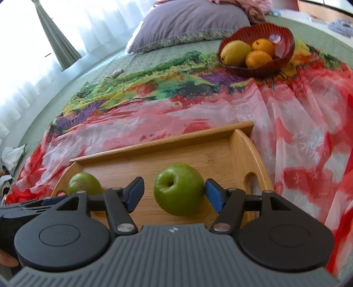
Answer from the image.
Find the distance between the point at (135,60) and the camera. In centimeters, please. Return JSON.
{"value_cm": 77.5}

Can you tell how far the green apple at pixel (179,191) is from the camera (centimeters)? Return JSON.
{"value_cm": 12.7}

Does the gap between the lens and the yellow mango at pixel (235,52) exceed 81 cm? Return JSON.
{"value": false}

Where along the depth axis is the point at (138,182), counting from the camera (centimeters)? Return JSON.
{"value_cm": 11.6}

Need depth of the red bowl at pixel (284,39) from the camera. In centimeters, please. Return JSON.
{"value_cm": 27.1}

